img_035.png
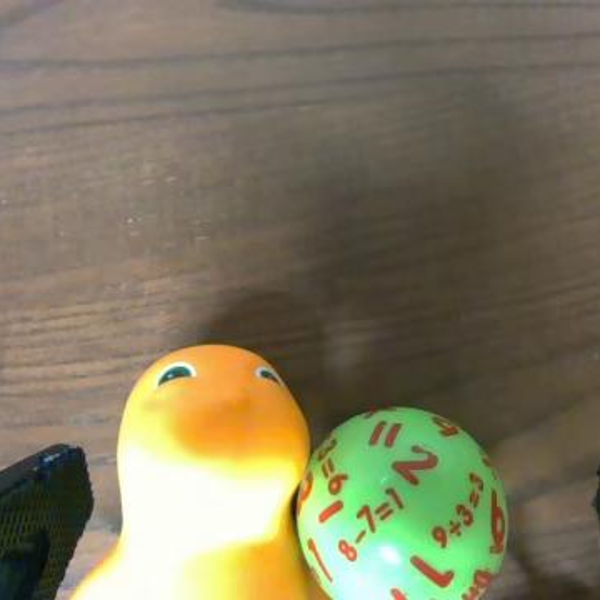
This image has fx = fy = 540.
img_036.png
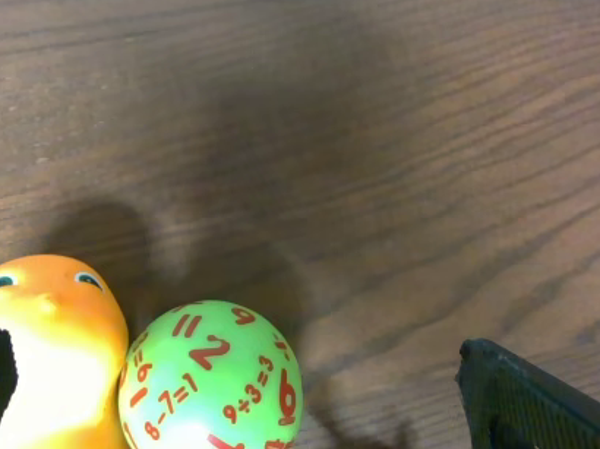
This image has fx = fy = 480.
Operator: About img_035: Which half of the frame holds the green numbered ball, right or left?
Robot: right
